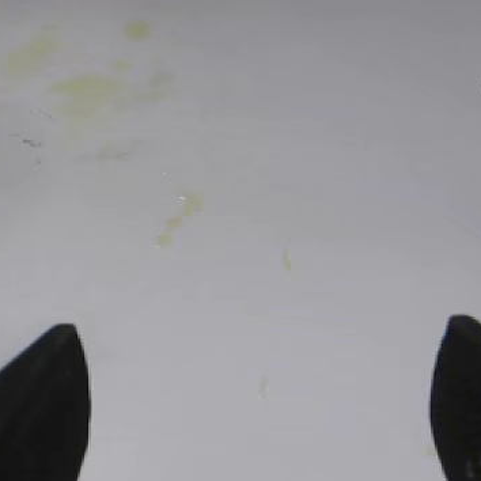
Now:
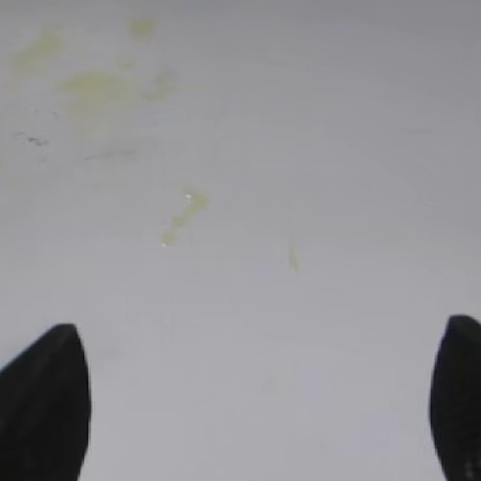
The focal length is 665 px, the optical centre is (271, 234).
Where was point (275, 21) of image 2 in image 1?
[269, 23]
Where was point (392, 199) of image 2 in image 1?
[385, 200]
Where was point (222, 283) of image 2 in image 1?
[216, 284]
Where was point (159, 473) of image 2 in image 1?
[154, 474]
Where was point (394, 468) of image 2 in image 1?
[388, 468]
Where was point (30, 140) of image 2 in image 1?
[25, 142]
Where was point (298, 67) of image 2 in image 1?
[292, 69]
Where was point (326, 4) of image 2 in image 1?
[320, 7]
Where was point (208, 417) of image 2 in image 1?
[203, 418]
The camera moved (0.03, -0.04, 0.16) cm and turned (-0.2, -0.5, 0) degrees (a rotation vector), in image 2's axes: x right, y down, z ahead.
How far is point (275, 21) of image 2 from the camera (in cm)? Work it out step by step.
In image 1: (269, 23)
Lens distortion: small
With the camera's turn undone = (269, 23) rotated by (0.2, 0.5, 0) degrees = (275, 20)
Shift in y = 20 − 21 = -1 px, too small to triangulate
Estimated depth ≈ 52.7 cm
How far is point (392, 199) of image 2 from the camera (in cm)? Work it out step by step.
In image 1: (385, 200)
Lens distortion: small
With the camera's turn undone = (385, 200) rotated by (0.2, 0.5, 0) degrees = (391, 198)
Shift in x = 391 − 392 = -1 px, too small to triangulate
Estimated depth ≈ 41.6 cm
